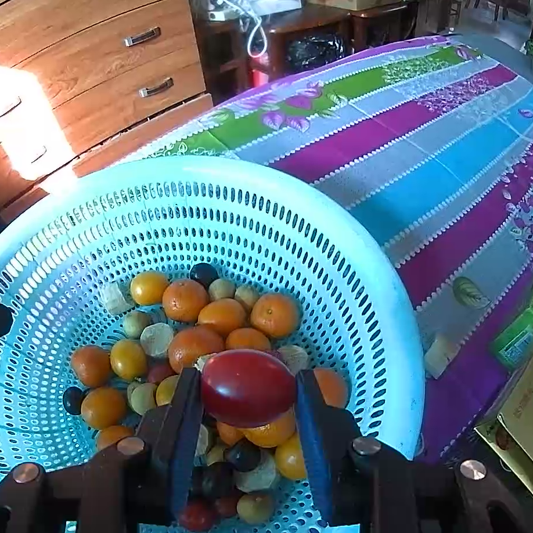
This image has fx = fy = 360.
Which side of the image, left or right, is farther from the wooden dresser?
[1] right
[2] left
1
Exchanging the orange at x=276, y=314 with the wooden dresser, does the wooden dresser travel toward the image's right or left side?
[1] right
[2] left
1
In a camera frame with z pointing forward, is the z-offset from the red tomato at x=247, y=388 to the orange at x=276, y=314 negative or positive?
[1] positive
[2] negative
1
